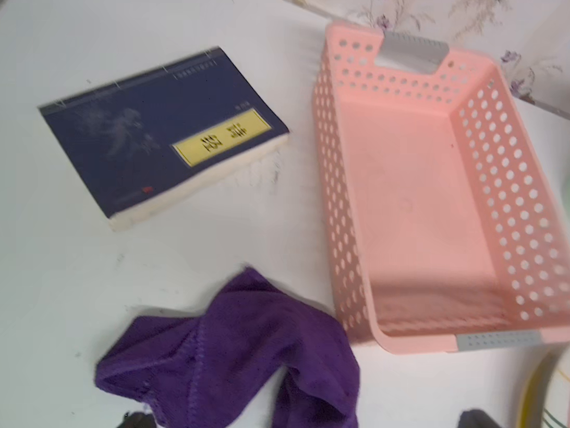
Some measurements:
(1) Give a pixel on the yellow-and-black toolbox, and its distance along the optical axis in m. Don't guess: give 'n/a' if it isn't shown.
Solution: n/a
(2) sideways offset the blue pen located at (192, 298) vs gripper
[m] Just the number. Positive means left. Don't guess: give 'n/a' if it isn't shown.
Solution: n/a
